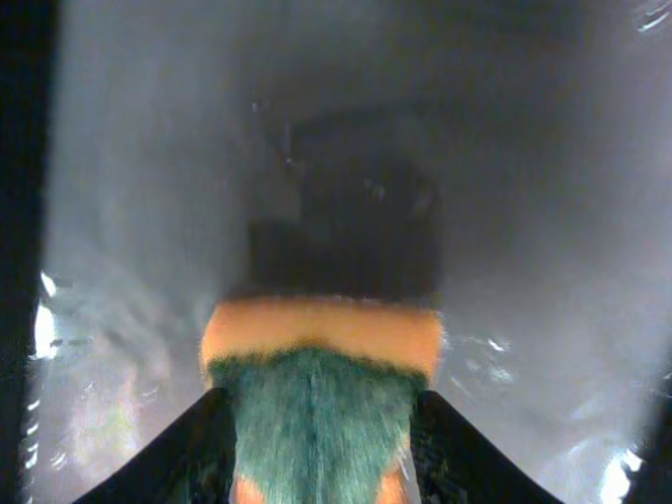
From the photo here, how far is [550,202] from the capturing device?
125mm

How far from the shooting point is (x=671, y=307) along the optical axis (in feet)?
0.43

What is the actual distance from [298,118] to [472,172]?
1.92 inches

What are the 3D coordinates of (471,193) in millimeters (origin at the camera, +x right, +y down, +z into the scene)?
(37, -16, 125)

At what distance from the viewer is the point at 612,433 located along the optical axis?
0.14m

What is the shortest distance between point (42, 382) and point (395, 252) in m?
0.12

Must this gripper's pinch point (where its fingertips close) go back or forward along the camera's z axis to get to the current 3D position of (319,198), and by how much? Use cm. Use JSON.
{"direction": "forward", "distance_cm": 3.0}

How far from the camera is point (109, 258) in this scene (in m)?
0.13

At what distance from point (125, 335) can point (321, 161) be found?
0.08m

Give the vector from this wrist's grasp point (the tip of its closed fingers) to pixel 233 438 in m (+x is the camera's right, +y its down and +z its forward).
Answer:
(-0.018, 0.006, 0.001)

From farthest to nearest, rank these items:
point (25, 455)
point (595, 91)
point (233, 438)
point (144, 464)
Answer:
point (25, 455), point (595, 91), point (233, 438), point (144, 464)

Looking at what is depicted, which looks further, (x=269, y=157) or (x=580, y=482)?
(x=580, y=482)

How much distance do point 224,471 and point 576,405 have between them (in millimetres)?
107

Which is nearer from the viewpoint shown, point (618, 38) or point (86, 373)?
point (618, 38)

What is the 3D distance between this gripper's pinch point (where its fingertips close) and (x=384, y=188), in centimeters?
6.1

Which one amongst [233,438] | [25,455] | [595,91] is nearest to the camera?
[233,438]

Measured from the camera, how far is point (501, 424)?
14.1 centimetres

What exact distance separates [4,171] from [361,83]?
0.328 feet

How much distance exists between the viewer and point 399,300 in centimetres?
13.1

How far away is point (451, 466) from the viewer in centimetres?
6.9

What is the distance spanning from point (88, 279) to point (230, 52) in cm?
7.6

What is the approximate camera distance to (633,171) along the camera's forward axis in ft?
0.40

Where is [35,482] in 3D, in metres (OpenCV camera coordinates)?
(-0.099, 0.076, 0.145)

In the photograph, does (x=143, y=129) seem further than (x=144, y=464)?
Yes

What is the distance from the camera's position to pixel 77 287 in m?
0.13

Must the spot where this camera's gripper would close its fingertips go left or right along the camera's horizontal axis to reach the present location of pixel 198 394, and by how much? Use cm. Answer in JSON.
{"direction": "left", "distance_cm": 3.9}

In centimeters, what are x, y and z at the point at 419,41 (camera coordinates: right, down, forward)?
(2.1, -5.4, 11.6)
